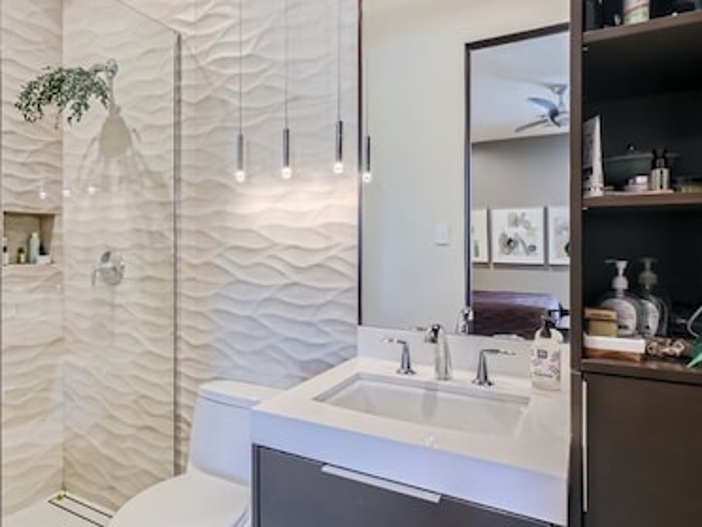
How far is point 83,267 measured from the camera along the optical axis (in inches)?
85.9

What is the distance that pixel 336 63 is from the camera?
172 centimetres

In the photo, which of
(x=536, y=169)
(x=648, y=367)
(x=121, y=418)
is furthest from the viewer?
(x=121, y=418)

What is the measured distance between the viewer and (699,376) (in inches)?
37.8

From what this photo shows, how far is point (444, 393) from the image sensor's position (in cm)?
148

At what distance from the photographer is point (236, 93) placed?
1.89 m

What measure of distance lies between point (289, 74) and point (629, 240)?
1189mm

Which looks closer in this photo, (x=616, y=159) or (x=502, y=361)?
(x=616, y=159)

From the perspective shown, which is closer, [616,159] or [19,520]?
[616,159]

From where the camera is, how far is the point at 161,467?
2.09 meters

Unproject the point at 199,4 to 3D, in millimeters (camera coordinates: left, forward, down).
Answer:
(638, 1944, -1072)

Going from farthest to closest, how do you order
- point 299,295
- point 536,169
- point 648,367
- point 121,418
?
1. point 121,418
2. point 299,295
3. point 536,169
4. point 648,367

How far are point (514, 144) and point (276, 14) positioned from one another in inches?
38.4

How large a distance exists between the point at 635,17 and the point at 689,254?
0.55 metres

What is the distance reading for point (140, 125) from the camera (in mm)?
2078

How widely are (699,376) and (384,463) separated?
1.91 feet

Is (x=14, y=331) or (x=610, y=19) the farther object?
(x=14, y=331)

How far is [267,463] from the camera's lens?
48.3 inches

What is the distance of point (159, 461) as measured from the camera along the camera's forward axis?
2.10 metres

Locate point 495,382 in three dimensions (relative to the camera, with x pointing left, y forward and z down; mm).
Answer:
(-390, 1507, 335)

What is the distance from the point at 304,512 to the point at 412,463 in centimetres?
31

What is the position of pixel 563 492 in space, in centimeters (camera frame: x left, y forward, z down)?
(-36, 97, 41)

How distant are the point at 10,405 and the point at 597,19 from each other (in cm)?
245
